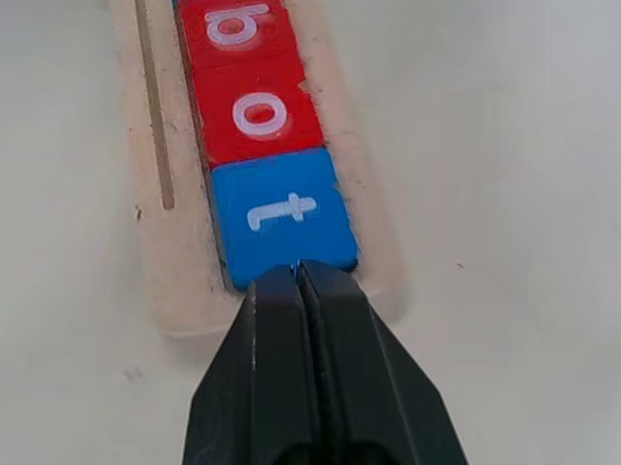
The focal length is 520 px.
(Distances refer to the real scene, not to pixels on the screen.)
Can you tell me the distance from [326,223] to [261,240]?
0.016 meters

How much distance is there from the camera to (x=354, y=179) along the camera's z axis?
139 mm

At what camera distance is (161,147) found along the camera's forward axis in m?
0.136

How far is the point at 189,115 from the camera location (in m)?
0.140

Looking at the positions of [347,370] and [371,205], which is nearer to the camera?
[347,370]

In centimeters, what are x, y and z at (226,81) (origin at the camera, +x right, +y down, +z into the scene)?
(-2.3, -4.2, 14.2)

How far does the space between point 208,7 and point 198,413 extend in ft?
0.417

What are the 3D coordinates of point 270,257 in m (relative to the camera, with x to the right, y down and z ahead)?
(-0.009, 0.006, 0.120)

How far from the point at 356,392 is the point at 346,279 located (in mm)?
25

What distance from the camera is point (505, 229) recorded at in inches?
5.82

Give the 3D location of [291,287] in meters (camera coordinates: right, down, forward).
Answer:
(-0.003, 0.009, 0.082)

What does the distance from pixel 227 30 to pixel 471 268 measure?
9.6 cm

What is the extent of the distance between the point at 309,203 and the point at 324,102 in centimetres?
3.6

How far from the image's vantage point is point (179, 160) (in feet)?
0.442

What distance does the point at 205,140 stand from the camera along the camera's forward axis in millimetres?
134

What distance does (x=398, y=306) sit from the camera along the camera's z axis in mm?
131

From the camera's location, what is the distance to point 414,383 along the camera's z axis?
0.221 feet

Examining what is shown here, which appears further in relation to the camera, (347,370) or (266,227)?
(266,227)

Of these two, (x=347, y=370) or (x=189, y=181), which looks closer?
(x=347, y=370)

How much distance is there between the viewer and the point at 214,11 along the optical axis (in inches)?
5.98

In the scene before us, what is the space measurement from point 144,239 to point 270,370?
74 mm
